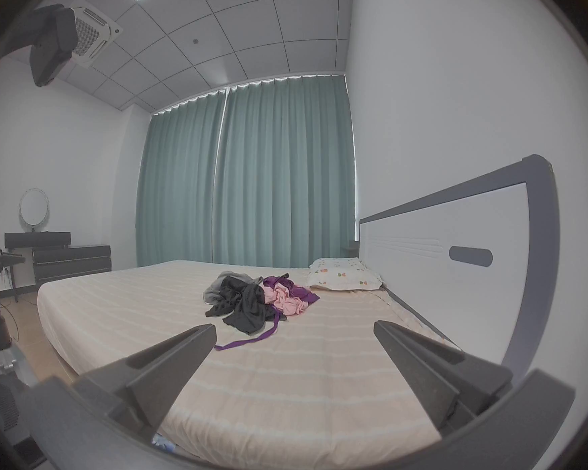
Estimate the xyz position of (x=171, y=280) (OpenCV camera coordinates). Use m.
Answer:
(-0.802, 0.295, 0.965)

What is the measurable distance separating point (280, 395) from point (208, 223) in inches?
84.90

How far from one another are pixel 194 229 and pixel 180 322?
1893 mm

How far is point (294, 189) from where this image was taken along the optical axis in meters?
1.939

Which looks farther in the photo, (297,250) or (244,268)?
(297,250)

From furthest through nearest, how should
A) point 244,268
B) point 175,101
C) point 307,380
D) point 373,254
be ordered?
point 175,101 > point 244,268 > point 373,254 > point 307,380

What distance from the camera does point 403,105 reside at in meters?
0.608

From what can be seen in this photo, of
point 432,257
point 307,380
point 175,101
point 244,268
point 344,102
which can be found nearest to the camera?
point 307,380

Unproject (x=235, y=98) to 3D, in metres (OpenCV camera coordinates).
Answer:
(-0.827, -1.964, 2.033)

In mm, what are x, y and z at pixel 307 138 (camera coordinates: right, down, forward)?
(161, -1151, 1915)

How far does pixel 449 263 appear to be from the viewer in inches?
15.30

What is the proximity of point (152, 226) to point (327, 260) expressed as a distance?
2.630 meters

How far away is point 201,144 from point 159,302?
2.255 metres

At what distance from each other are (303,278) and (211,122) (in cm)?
243.7

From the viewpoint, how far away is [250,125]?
2.002 meters

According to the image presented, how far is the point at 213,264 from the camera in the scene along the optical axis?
168.1 cm

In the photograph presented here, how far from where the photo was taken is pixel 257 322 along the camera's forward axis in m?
0.546

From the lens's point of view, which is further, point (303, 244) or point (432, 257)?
point (303, 244)

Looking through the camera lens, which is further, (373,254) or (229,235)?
(229,235)

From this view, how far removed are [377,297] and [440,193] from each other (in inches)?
21.83

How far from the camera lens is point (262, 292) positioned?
2.362 feet

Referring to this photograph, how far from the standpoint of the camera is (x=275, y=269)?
155.3cm

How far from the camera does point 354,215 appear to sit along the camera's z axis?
187.8 centimetres
